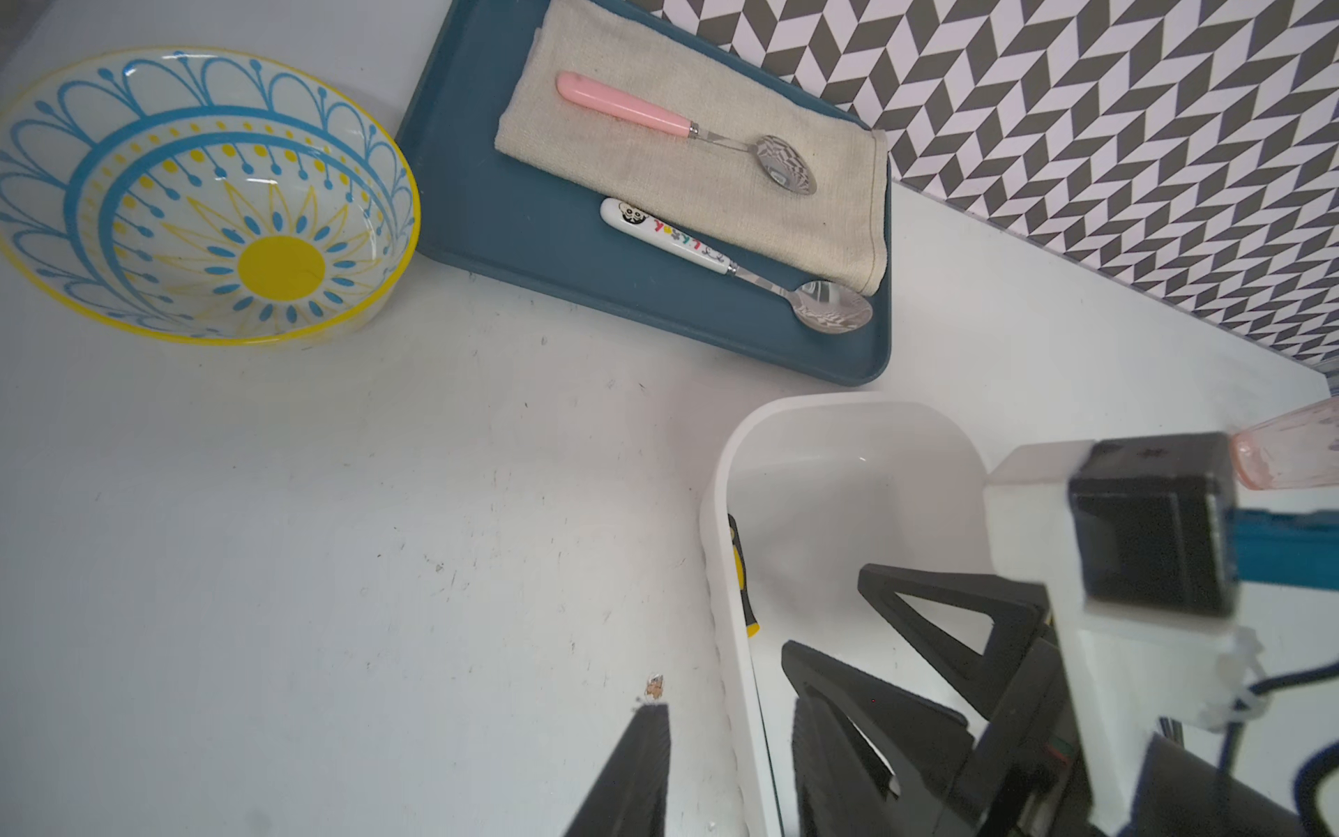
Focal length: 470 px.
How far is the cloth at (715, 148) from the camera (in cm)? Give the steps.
True span ≈ 27.4 cm
Edge pixels: (525, 68), (883, 219)
Span in the image = sqrt((883 - 525)^2 + (219 - 68)^2) = 389 px
Distance = focal length * true span / span in the image = 470 * 27.4 / 389 = 33.1 cm
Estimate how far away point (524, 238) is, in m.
0.28
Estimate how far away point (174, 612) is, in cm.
19.4
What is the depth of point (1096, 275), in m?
0.51
